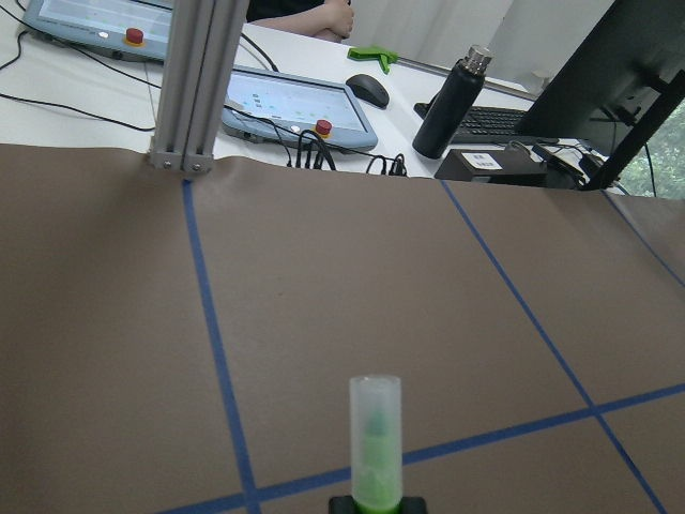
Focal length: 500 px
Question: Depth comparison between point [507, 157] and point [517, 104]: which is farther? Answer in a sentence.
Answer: Between point [507, 157] and point [517, 104], the greater distance from the camera belongs to point [517, 104].

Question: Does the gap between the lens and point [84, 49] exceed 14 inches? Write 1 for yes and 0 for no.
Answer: 1

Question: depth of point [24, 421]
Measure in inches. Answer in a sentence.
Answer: Point [24, 421] has a depth from the camera of 13.5 inches.

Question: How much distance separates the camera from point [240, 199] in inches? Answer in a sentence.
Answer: Point [240, 199] is at a depth of 22.9 inches.

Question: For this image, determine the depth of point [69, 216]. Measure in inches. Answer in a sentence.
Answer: Seen from the camera, point [69, 216] lies at a depth of 18.8 inches.

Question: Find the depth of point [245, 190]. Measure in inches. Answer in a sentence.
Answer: Relative to the camera, point [245, 190] sits at a depth of 23.5 inches.

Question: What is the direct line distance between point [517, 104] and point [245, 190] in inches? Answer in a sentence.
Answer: Measured in 3D, the distance from point [517, 104] to point [245, 190] is 44.9 inches.

